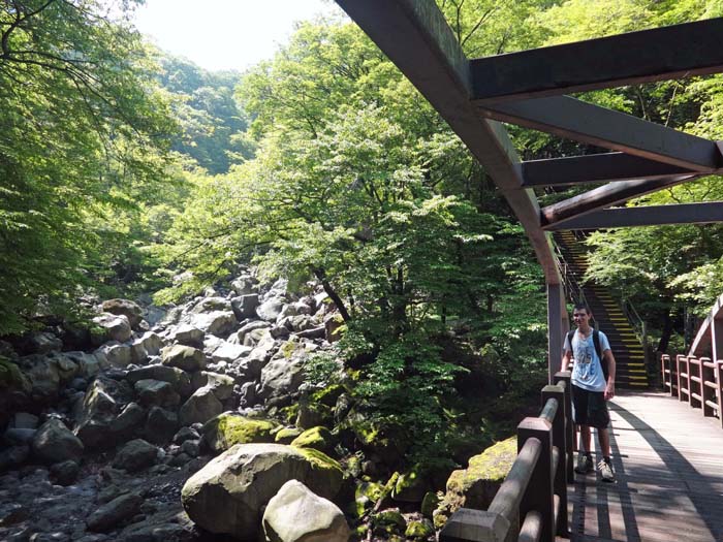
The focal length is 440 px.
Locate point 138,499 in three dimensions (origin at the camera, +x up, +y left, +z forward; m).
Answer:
(-4.49, 4.38, 8.67)

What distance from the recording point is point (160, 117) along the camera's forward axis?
8.17 m

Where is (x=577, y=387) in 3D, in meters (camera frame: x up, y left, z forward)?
(-1.15, -2.14, 4.36)

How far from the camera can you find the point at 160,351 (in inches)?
691

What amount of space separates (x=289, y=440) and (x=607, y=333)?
1154 centimetres

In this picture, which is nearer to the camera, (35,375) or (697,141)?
(697,141)

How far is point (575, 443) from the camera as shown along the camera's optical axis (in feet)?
16.9

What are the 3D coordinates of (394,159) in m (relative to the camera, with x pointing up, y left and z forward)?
(2.69, -0.78, 10.62)

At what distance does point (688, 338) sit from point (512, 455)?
401 inches

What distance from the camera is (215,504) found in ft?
23.4

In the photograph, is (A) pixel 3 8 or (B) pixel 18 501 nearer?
(A) pixel 3 8

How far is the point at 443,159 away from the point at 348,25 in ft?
22.1

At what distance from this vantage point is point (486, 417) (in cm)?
1066

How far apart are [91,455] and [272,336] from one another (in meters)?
7.52

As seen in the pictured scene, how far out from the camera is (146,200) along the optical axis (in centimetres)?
929

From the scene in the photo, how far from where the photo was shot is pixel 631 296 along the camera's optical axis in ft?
55.2

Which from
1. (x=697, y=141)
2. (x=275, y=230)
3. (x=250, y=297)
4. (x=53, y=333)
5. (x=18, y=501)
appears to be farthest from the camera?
(x=250, y=297)

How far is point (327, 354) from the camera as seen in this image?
36.6 ft

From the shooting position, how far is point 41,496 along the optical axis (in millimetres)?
9203

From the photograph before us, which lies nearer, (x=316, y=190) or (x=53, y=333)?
(x=316, y=190)

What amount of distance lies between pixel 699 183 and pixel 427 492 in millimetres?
8296

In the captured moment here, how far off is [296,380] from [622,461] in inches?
394

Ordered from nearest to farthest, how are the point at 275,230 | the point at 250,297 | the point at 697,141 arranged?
the point at 697,141
the point at 275,230
the point at 250,297
